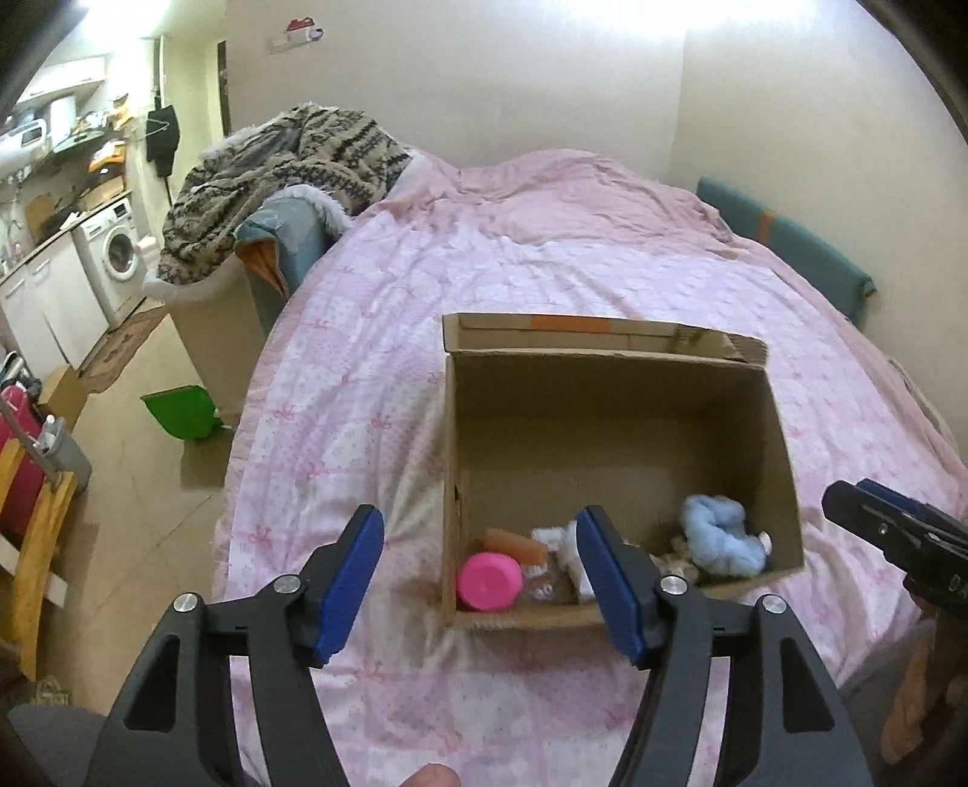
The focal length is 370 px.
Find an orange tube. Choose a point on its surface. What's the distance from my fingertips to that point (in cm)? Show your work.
Where the fingertips would meet: pixel (479, 509), depth ≈ 13.1 cm
Orange tube: pixel (513, 542), depth ≈ 27.6 cm
Ahead = object depth - fingertip depth = 27.6 - 13.1 = 14.5 cm
Right of the fingertips ≈ 2.6 cm
Down from the fingertips ≈ 6.6 cm
Straight-line distance = √(ahead² + right² + down²) = √(14.5² + 2.6² + 6.6²) = 16.1 cm
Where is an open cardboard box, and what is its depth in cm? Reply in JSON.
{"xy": [611, 387], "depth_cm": 30.2}
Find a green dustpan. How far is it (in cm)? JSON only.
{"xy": [183, 415], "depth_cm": 85.2}
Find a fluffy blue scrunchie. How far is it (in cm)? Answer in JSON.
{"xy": [719, 538], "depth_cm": 24.1}
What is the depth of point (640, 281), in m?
0.701
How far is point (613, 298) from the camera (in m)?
0.615
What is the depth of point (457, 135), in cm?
128.2
